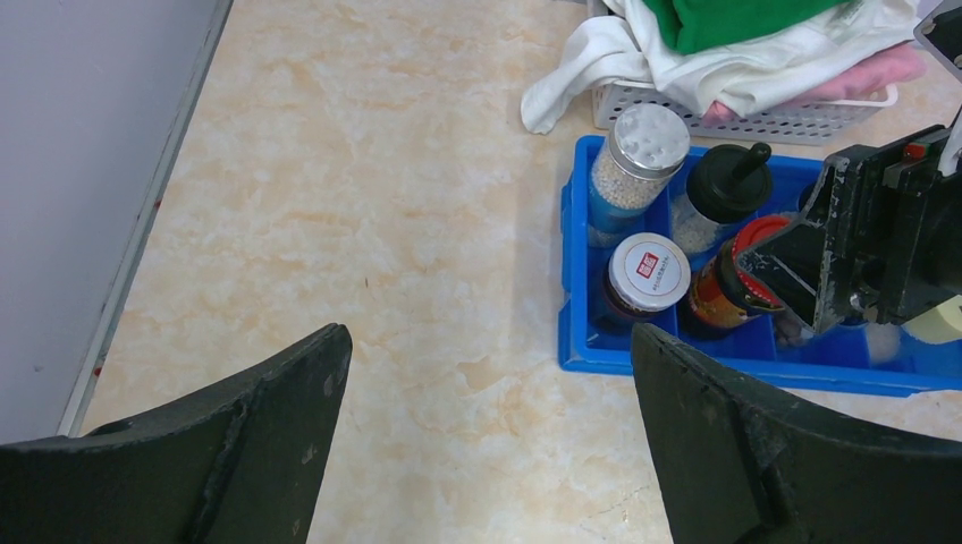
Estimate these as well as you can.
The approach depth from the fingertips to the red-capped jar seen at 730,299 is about 0.141 m.
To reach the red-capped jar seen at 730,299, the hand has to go right.
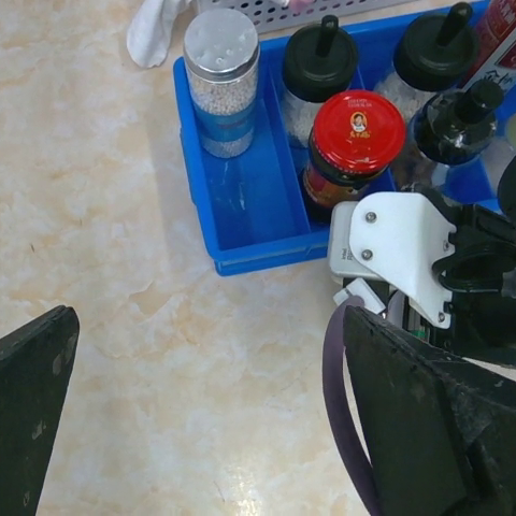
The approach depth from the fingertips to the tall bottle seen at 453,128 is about 0.227 m.
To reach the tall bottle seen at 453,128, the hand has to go right.
